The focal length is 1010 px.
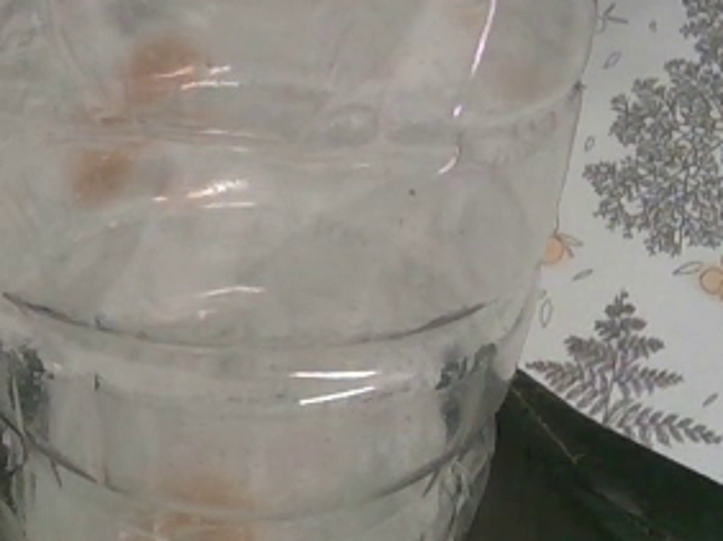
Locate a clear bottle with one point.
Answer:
(252,178)

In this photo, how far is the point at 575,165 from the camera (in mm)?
359

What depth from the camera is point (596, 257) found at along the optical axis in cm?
35.0

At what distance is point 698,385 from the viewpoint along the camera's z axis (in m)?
0.34

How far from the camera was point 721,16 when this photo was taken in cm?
36.8

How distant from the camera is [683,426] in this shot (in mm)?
333

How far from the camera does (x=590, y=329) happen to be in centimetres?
34.4

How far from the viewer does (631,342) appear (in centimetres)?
34.1

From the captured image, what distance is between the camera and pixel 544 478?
0.327 feet
